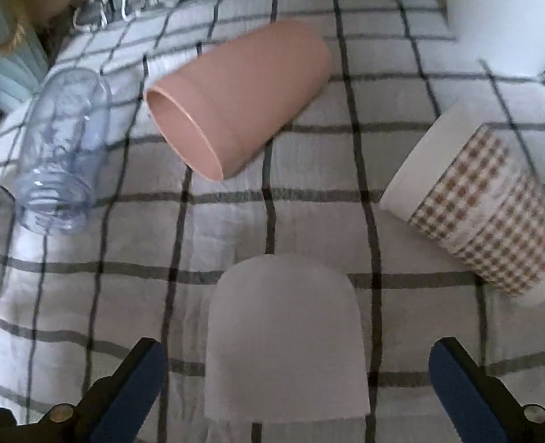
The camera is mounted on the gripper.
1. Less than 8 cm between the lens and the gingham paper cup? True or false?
False
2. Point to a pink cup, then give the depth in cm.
<241, 100>, 17.7 cm
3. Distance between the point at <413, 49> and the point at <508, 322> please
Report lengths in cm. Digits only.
22.3
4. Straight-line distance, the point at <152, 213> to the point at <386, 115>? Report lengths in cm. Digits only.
17.1
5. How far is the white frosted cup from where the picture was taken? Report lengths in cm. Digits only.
11.6
